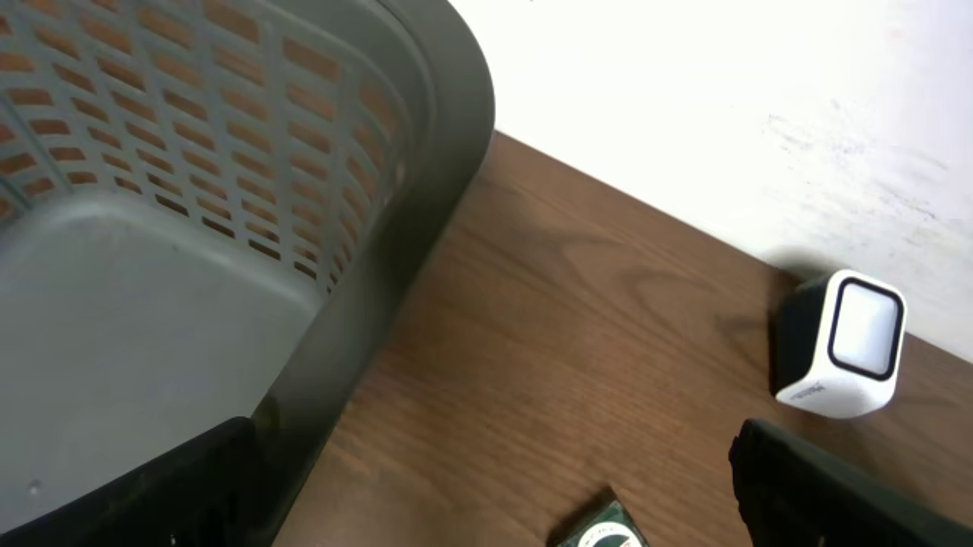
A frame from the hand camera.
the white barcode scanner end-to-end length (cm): 14.0
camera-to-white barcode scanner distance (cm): 44.1
